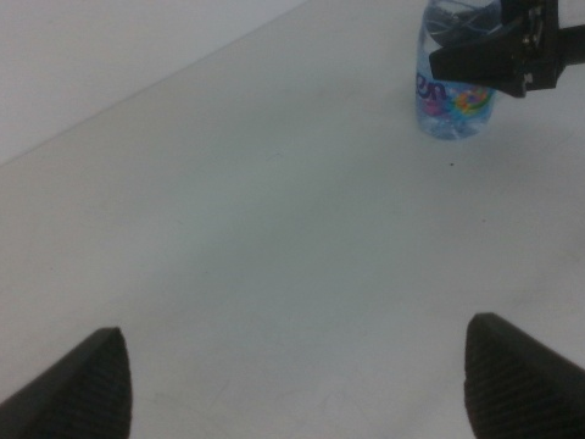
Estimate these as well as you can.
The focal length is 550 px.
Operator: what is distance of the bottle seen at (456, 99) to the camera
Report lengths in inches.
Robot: 17.5 in
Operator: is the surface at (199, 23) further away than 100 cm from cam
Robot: no
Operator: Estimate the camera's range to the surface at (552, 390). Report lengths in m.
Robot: 0.086 m
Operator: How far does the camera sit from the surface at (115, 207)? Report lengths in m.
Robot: 0.507 m
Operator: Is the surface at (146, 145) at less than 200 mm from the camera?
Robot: no
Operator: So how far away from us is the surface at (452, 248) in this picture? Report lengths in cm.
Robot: 40.4 cm
